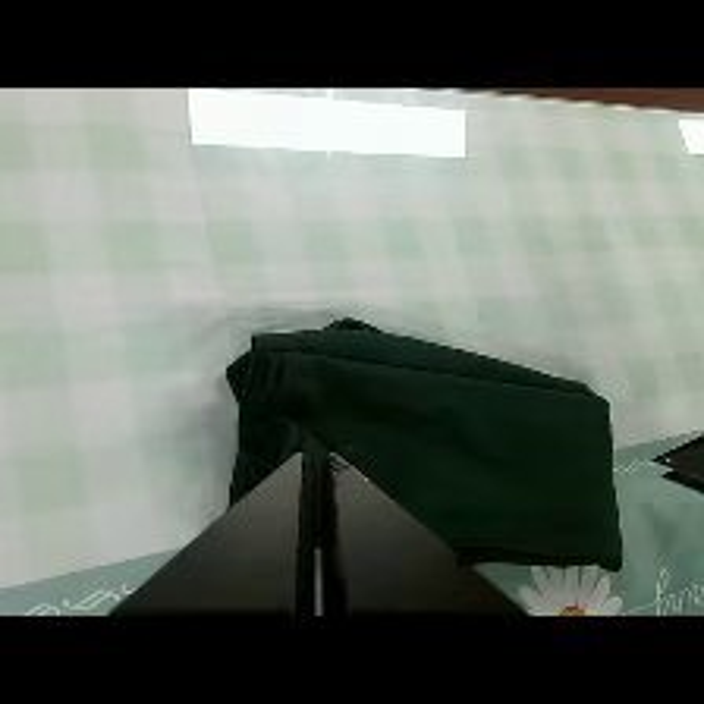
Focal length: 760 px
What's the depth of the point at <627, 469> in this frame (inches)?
Roughly 26.8 inches from the viewpoint.
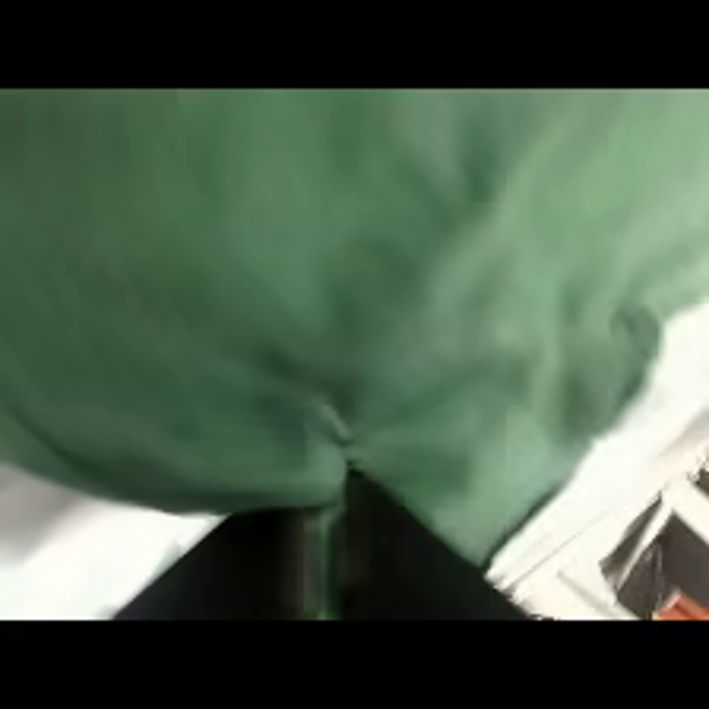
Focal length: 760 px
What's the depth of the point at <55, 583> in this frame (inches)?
Roughly 5.2 inches from the viewpoint.
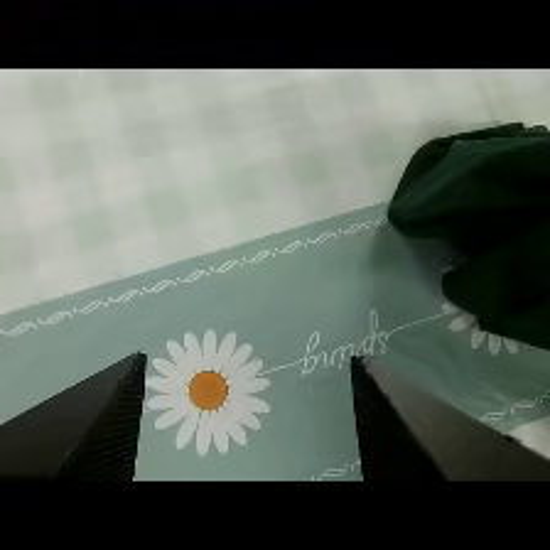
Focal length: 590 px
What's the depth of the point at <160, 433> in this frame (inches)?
Roughly 21.8 inches from the viewpoint.
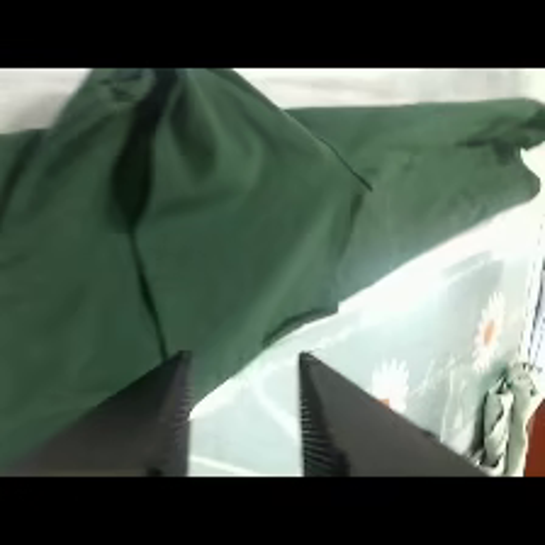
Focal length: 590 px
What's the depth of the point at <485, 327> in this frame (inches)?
Roughly 30.8 inches from the viewpoint.
